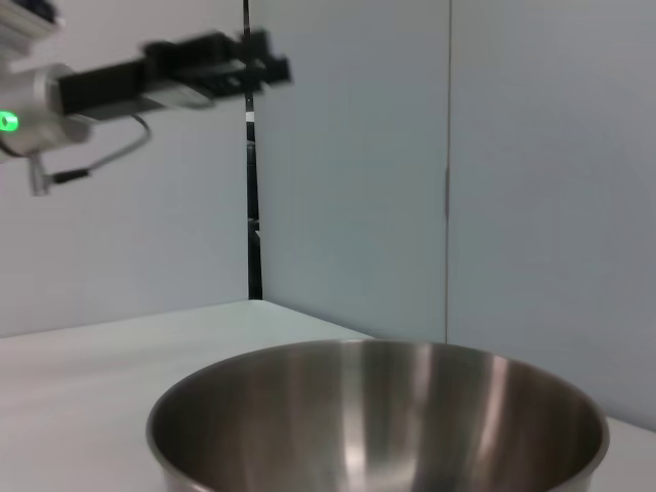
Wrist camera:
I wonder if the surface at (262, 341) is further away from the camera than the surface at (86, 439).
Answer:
Yes
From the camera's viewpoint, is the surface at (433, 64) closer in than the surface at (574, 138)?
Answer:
No
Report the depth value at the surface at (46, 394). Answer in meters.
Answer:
0.576 m
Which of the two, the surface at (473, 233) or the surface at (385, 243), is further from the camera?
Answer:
The surface at (385, 243)
